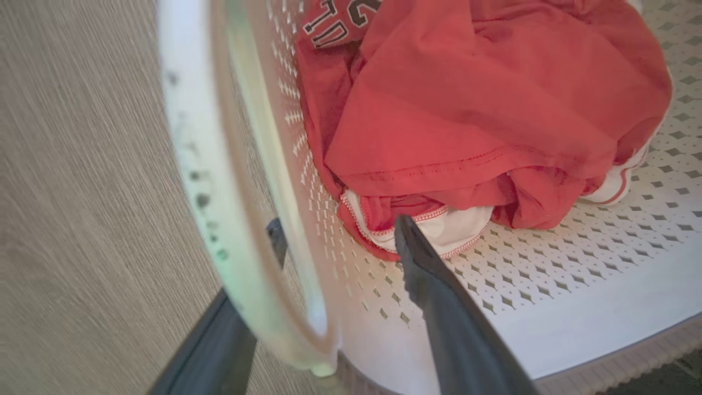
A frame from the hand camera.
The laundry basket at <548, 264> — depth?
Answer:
16.6 cm
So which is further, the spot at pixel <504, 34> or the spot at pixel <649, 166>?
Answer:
The spot at pixel <649, 166>
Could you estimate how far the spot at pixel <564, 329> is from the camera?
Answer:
13.0 cm
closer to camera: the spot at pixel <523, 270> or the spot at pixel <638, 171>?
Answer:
The spot at pixel <523, 270>
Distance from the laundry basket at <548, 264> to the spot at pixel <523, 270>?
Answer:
1.7 cm
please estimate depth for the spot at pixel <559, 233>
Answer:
18.4 cm
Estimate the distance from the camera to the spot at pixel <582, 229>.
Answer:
18.3 cm
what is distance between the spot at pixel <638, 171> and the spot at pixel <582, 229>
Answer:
7.2 cm
